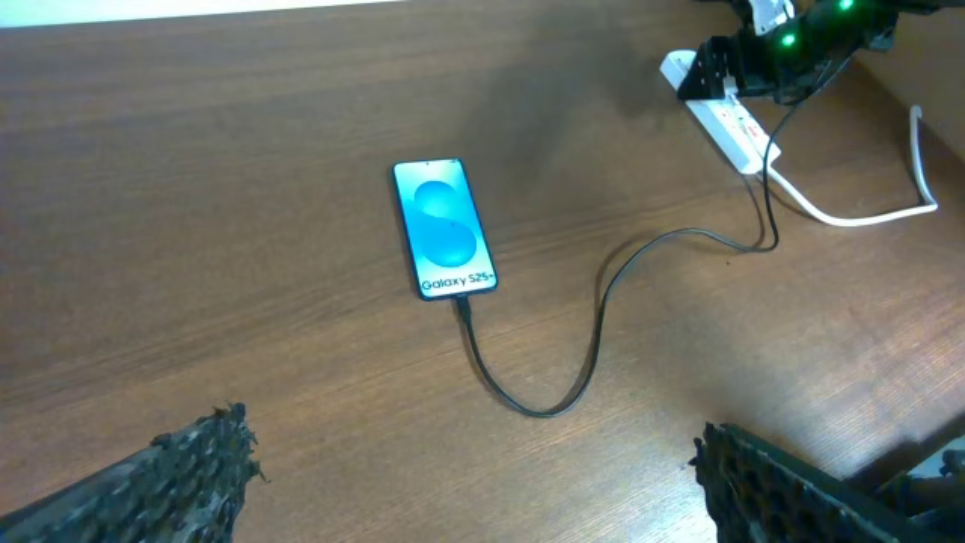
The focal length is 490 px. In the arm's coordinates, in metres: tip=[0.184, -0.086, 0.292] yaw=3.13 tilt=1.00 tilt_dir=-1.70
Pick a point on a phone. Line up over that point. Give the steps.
Phone: pixel (454, 269)
Spot straight below the gripper: (400, 531)
Offset right in the image ≈ 0.029 m
Offset up in the image ≈ 0.219 m
Image right, in the arm's axes = (cos(yaw), sin(yaw)) = (cos(3.13), sin(3.13)) = (-1.000, 0.012)
Image up, in the arm's axes = (-sin(yaw), cos(yaw)) = (-0.012, -1.000)
Move = offset right × image right + offset up × image up = 0.029 × (-1.000, 0.012) + 0.219 × (-0.012, -1.000) = (-0.032, -0.219) m
Target = tip + move = (0.184, -0.086) + (-0.032, -0.219) = (0.152, -0.305) m
Length of the move = √((-0.032)² + (-0.219)²) = 0.221 m
Lined up before moving (within 0.02 m)? 0.221 ≥ 0.02, so no
